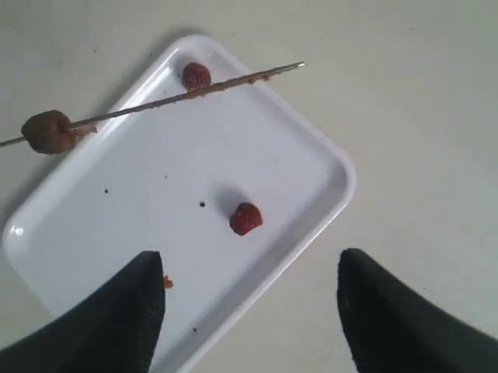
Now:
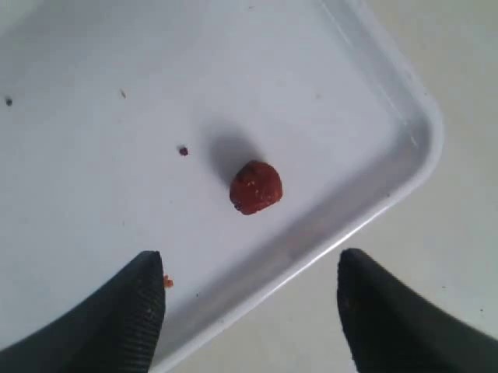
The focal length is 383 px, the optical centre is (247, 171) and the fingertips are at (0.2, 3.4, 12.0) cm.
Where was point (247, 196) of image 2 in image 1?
[239, 222]
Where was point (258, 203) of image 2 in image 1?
[246, 226]
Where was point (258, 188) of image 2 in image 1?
[244, 215]
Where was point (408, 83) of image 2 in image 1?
[323, 142]
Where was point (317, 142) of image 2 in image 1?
[280, 187]
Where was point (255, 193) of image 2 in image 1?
[243, 219]
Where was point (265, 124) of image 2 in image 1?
[248, 181]
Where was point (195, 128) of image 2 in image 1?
[207, 190]
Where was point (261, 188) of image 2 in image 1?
[246, 215]
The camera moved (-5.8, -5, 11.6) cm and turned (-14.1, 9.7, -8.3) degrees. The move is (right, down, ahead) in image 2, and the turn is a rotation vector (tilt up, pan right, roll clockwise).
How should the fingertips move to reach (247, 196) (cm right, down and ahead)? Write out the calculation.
Same point in image 1: (239, 222)
Lens distortion: small
Corrected for the turn = (239, 222) rotated by (14.1, -9.7, 8.3) degrees = (173, 121)
Parallax in y = 121 - 196 = -75 px
Pixels from centre = 121 - 171 = -50 px
Depth = (focal length * move down - pixels from centre * move ahead) / parallax = (383 * (-5) - (-50) * 11.6) / (-75) = (-1915 - (-580)) / (-75) = -1335 / (-75) = 17.8 cm
Right of the camera = (x - centre x) * depth / focal length = (247 - 247) * 17.8 / 383 = 0.0 cm
Down from the camera = (y - centre y) * depth / focal length = (196 - 171) * 17.8 / 383 = 1.2 cm
Offset = (right, down, depth) - fingertips = (0.0, 1.2, 17.8) - (0.2, 3.4, 12.0) = (-0.2, -2.2, 5.8) cm
Between the fingers? no
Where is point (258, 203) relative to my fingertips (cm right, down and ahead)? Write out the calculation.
Same point in image 1: (246, 226)
Lens distortion: small
Corrected for the turn = (246, 226) rotated by (14.1, -9.7, 8.3) degrees = (179, 126)
Parallax in x = 179 - 258 = -79 px
Pixels from centre = 179 - 247 = -68 px
Depth = (focal length * move right - pixels from centre * move ahead) / parallax = (383 * (-5.8) - (-68) * 11.6) / (-79) = (-2221.4 - (-788.8)) / (-79) = -1432.6 / (-79) = 18.1 cm
Right of the camera = (x - centre x) * depth / focal length = (258 - 247) * 18.1 / 383 = 0.5 cm
Down from the camera = (y - centre y) * depth / focal length = (203 - 171) * 18.1 / 383 = 1.5 cm
Offset = (right, down, depth) - fingertips = (0.5, 1.5, 18.1) - (0.2, 3.4, 12.0) = (0.3, -1.9, 6.1) cm
Between the fingers? no
